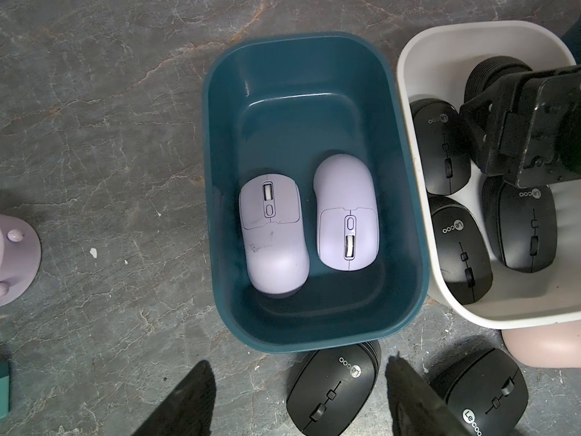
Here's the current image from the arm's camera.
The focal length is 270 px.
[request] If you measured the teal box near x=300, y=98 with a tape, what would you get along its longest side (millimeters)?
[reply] 247
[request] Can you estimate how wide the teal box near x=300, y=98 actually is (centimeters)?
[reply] 16.8
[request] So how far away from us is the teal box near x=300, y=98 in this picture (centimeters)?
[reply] 29.3
